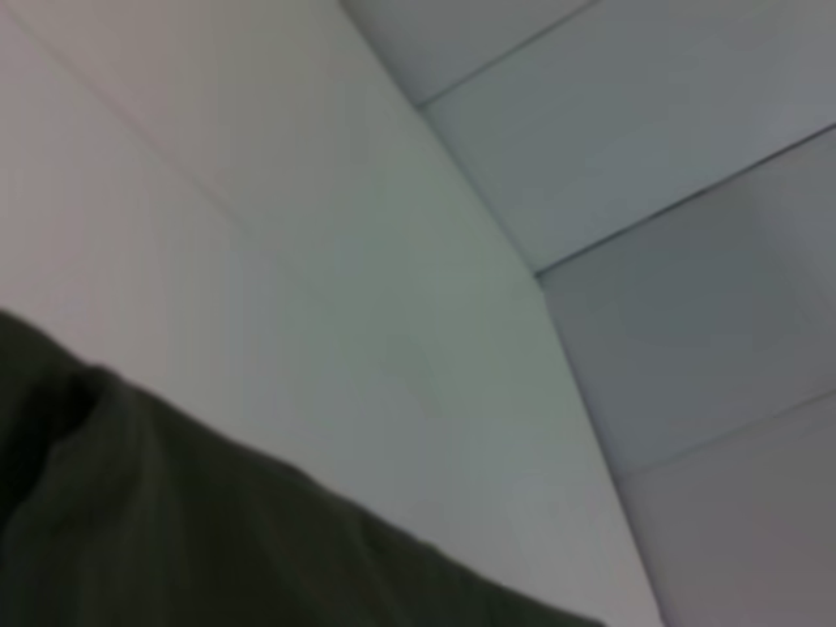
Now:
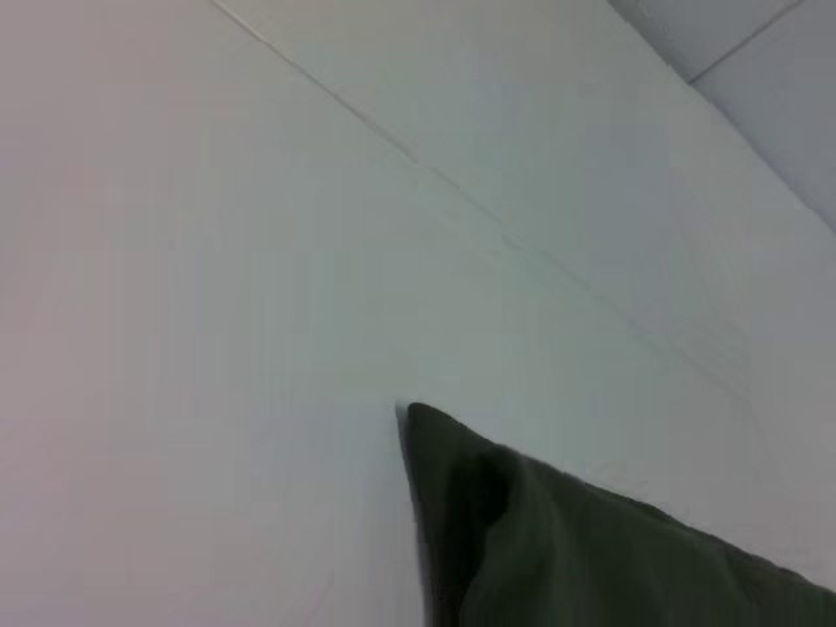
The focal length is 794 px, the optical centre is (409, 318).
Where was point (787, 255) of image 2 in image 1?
[481, 275]
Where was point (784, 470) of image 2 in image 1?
[444, 459]
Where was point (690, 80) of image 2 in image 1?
[416, 104]
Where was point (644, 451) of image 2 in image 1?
[302, 419]
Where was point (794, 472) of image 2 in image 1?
[454, 461]
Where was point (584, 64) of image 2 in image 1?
[310, 51]
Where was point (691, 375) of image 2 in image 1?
[368, 358]
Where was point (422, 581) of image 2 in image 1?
out of view
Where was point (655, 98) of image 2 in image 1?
[379, 107]
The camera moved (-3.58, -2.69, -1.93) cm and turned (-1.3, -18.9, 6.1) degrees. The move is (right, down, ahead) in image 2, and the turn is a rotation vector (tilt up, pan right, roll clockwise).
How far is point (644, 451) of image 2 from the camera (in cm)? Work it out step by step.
Same point in image 1: (302, 419)
Lens distortion: small
Without the rotation = (302, 419) rotated by (1.3, 18.9, -6.1) degrees = (577, 399)
Parallax in x = 577 - 644 = -67 px
Pixels from centre = 577 - 409 = 168 px
Depth = (focal length · move right - pixels from centre · move ahead) / parallax = (794 · (-3.58) - 168 · (-1.93)) / (-67) = (-2842.52 - (-324.24)) / (-67) = -2518.28 / (-67) = 37.6 cm
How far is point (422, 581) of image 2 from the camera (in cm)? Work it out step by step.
Same point in image 1: out of view, so can't triangulate
Depth by eye ≈ 23.4 cm
